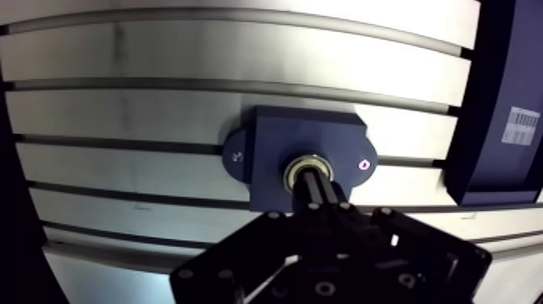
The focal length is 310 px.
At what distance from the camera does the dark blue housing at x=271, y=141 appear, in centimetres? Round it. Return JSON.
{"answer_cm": 20}

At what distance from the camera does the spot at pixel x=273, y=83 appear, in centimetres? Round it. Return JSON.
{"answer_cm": 22}

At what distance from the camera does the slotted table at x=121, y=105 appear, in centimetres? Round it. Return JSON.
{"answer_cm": 21}

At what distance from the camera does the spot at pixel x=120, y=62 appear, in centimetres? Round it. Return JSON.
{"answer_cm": 20}

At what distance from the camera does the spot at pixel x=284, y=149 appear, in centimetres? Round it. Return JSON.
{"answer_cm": 21}

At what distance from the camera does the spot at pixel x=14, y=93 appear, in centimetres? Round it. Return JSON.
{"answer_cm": 20}

